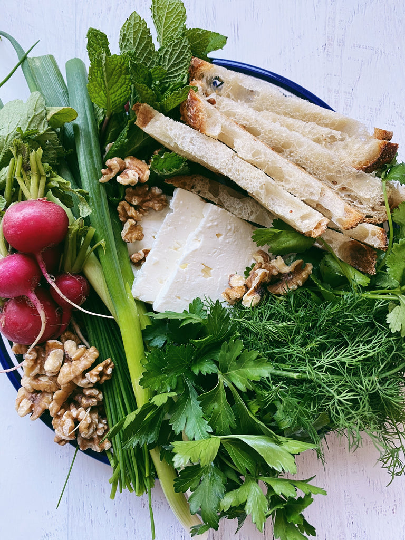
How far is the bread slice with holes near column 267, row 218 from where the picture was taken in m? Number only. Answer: 0.368
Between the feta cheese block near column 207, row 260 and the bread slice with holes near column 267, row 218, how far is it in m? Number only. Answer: 0.050
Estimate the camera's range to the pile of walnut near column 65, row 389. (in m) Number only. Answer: 0.349
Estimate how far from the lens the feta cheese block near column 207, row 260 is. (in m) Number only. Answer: 0.358
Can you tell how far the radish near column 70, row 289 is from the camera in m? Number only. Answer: 0.342
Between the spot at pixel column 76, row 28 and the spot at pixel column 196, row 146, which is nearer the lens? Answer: spot at pixel column 196, row 146
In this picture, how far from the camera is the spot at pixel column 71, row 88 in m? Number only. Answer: 0.365
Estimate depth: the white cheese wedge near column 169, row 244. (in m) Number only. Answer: 0.361
